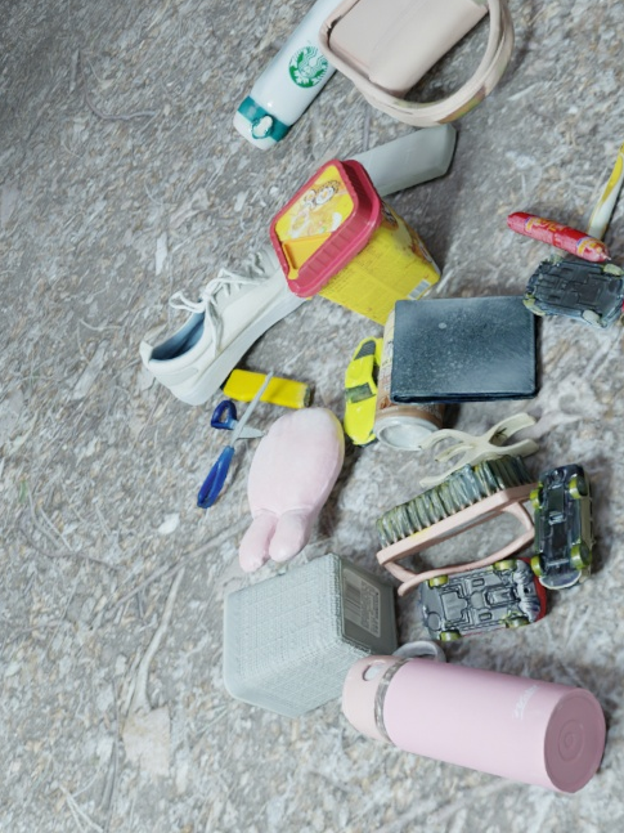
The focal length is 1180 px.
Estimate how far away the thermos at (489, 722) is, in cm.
81.5
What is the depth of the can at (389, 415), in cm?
100.5
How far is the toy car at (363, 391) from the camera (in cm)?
106.3
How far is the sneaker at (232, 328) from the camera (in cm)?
121.9
